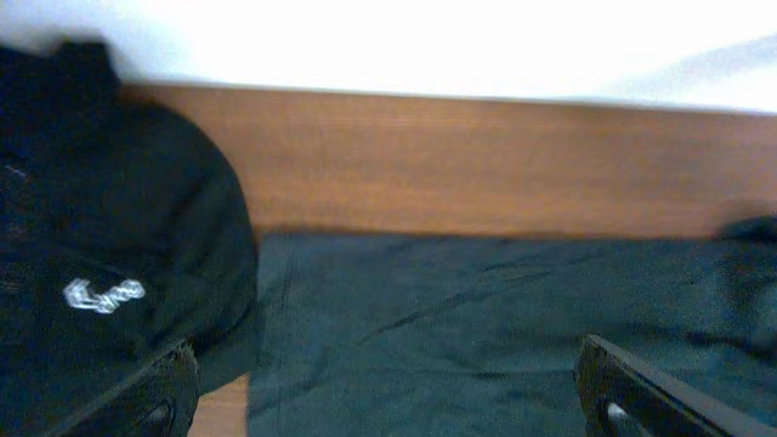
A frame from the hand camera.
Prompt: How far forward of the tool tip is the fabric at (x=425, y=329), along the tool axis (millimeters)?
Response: about 160 mm

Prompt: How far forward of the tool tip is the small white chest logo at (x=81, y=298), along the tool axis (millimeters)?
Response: about 141 mm

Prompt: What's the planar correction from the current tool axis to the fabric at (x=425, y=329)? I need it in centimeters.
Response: 2.8 cm to the right and 13.3 cm down

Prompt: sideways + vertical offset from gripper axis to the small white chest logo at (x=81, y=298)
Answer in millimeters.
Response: 206 mm to the left and 91 mm down

